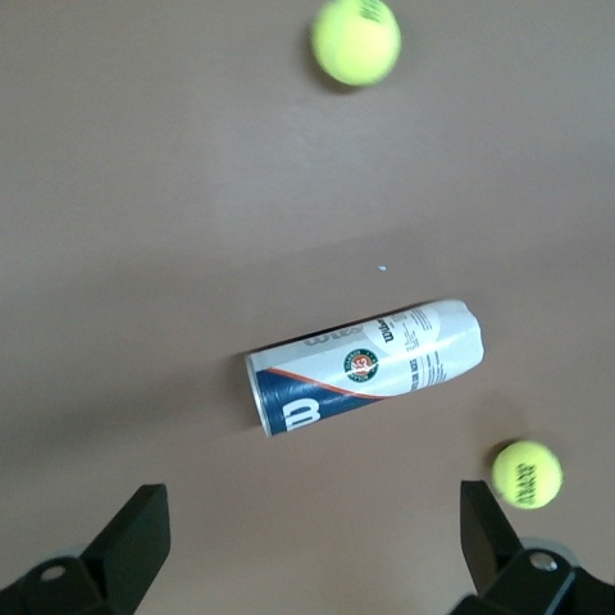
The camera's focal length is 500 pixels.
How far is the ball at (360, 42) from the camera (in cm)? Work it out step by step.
Actual span ≈ 7.2 cm
Opposite edges: (311, 42), (400, 42)
Span in the image = 400 − 311 = 89 px
Depth = focal length × actual span / span in the image = 500 × 7.2 / 89 = 40.4 cm
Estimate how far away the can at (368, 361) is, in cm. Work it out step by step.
Actual span ≈ 21.0 cm
Opposite edges: (253, 396), (479, 329)
Span in the image = √((479 − 253)² + (396 − 329)²) = 236 px
Depth = focal length × actual span / span in the image = 500 × 21.0 / 236 = 44.5 cm
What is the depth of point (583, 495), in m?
0.603
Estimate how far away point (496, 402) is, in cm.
54.7
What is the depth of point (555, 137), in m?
0.500
